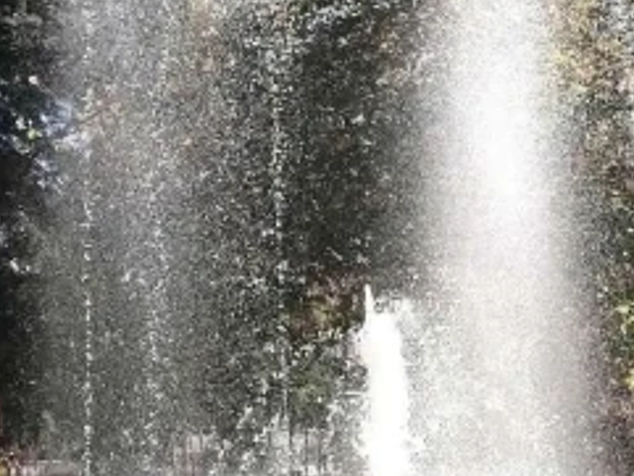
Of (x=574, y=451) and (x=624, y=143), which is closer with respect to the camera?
(x=624, y=143)

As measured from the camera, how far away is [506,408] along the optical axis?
20412 mm

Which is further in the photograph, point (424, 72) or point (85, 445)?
point (85, 445)

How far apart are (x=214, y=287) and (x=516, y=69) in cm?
524

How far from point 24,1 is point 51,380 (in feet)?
17.1

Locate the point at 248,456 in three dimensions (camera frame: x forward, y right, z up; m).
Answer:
(25.20, -1.06, -3.48)

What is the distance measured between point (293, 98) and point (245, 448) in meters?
6.82

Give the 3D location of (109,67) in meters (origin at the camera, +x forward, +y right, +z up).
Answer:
(22.00, -2.90, 2.42)

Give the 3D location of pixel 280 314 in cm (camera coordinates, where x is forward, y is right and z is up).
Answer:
(2132, -48, -103)

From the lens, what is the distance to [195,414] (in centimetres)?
2305

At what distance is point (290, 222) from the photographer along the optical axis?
2050cm

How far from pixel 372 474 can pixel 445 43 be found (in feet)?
33.3

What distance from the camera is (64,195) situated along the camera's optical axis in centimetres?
2160

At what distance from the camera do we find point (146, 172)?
21.6 meters

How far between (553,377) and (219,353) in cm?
480

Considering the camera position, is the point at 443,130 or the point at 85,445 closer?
the point at 443,130

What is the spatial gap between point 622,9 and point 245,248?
6.03m

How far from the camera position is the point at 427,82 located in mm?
19569

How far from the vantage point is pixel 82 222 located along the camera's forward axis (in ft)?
70.9

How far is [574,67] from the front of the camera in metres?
19.1

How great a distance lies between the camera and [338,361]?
23.0m
